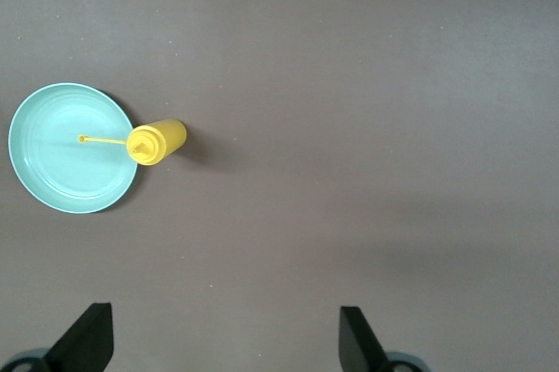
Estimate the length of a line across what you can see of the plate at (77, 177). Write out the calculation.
Real size ≈ 20.0 cm
Opposite edges: (63, 83), (80, 213)
Apparent size = √((80 − 63)² + (213 − 83)²) = 131 px
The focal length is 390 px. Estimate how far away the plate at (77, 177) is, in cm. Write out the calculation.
Distance from the camera = focal length × real size ÷ apparent size = 390 × 20.0 ÷ 131 = 59.5 cm
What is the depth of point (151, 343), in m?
0.672
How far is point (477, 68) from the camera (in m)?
0.561
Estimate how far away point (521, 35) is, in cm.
55.0
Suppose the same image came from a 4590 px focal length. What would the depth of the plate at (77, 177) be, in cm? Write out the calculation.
Distance from the camera = focal length × real size ÷ apparent size = 4590 × 20.0 ÷ 131 = 700.8 cm
